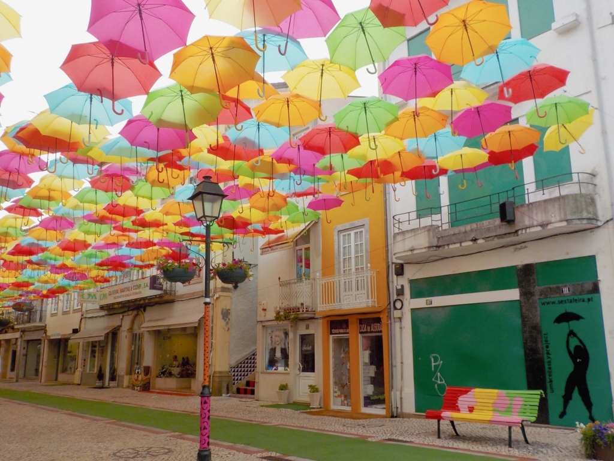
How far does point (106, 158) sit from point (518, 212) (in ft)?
27.4

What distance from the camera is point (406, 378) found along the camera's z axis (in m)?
13.9

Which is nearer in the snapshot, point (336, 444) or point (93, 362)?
point (336, 444)

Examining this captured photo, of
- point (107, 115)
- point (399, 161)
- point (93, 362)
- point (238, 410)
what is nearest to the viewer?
point (107, 115)

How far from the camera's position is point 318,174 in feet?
37.5

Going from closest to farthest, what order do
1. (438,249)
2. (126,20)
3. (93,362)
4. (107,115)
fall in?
1. (126,20)
2. (107,115)
3. (438,249)
4. (93,362)

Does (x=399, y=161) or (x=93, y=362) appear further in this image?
(x=93, y=362)

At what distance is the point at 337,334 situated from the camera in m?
16.1

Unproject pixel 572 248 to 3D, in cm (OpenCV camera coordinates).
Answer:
(540, 37, 1084)

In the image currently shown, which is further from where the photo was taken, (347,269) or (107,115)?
(347,269)

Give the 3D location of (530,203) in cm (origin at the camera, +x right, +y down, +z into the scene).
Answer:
(456, -54, 1087)

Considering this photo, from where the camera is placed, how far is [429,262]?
45.0 feet

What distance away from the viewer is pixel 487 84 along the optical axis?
41.3 feet

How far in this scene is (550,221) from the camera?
34.4ft

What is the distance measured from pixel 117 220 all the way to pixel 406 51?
9380 millimetres

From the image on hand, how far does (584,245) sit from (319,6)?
735 cm

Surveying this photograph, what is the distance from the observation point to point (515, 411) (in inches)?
350

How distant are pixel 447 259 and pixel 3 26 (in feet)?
34.5

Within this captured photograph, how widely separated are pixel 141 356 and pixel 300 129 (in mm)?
14199

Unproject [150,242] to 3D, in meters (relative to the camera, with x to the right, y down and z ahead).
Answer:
(-5.35, 0.42, 18.23)

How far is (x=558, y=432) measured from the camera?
34.0 feet

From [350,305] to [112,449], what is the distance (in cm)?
749

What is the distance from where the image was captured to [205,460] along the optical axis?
283 inches
